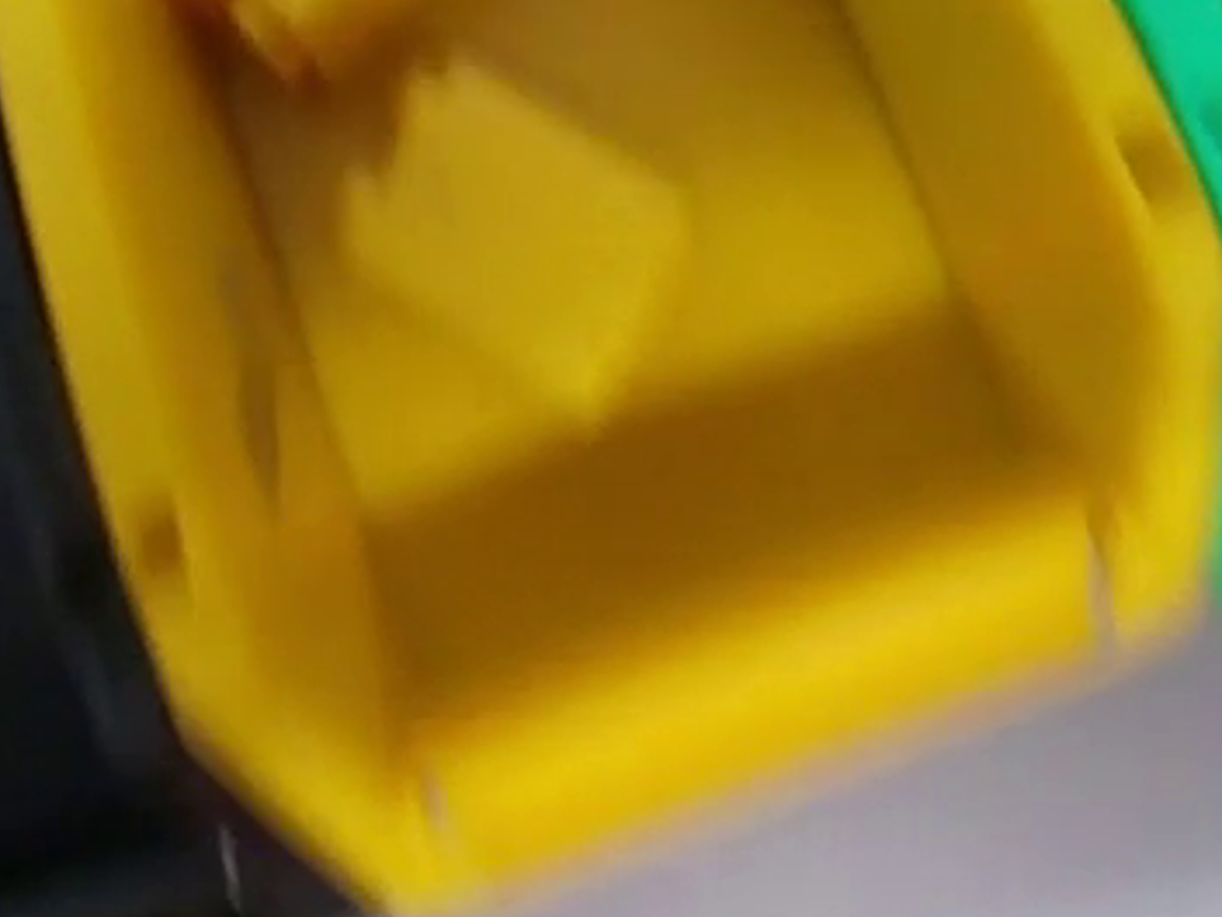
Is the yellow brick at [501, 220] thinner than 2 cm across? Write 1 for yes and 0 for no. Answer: 0
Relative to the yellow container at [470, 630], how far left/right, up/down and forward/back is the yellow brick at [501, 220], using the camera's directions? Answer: 0.8 cm right; 5.8 cm up; 1.6 cm back
